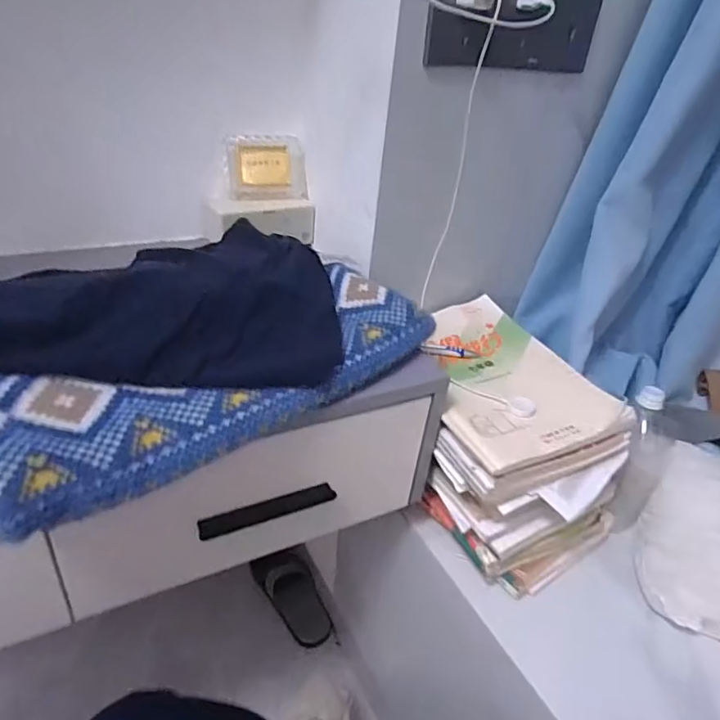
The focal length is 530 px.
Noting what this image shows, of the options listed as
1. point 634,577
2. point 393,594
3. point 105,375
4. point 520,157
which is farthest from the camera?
point 393,594

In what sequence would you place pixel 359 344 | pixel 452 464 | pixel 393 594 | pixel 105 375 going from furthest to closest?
pixel 393 594 > pixel 452 464 > pixel 359 344 > pixel 105 375

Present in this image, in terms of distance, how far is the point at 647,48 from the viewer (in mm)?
680

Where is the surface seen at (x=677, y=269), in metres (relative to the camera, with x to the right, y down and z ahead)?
(0.486, -0.138, 0.814)

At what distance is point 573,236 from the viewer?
0.812 m

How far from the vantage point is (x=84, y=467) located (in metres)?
0.384

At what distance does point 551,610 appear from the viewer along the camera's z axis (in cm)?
68.9

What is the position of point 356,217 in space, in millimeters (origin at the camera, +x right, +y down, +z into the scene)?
(-5, -193, 719)

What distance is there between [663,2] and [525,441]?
0.565m

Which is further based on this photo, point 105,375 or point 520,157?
point 520,157

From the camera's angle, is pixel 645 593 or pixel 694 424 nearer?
pixel 645 593

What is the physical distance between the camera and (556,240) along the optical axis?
2.724 ft

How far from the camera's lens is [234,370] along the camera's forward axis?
47.8cm

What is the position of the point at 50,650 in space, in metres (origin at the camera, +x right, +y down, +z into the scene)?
(-0.566, 0.530, 0.973)

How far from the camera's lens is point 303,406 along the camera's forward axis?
48.8 cm

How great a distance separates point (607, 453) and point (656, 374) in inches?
10.83

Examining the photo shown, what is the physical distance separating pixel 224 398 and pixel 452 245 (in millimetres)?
487

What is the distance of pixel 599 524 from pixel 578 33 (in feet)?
2.074

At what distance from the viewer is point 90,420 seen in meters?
0.411

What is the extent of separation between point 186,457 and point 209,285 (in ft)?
0.546

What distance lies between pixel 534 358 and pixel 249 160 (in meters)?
0.498

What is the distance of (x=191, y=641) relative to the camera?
104.6 centimetres

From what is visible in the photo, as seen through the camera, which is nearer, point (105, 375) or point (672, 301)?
point (105, 375)
